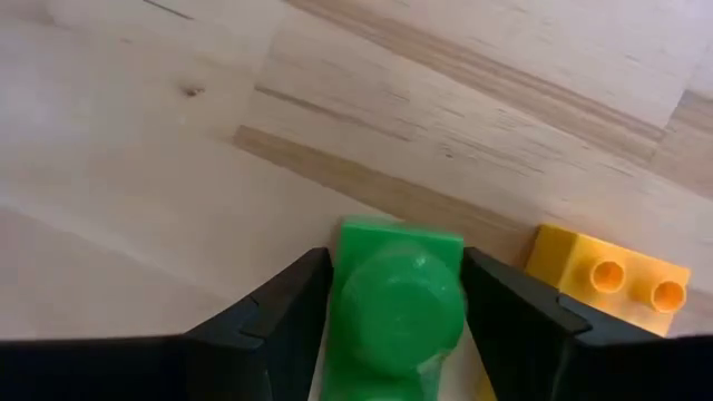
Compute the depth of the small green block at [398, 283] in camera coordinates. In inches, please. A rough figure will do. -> The depth is 3 in.
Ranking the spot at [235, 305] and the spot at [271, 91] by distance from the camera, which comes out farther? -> The spot at [271, 91] is the farther one.
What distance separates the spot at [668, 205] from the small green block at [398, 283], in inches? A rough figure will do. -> roughly 4 in
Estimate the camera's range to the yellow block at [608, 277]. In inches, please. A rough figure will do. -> The yellow block at [608, 277] sits about 4 in away.
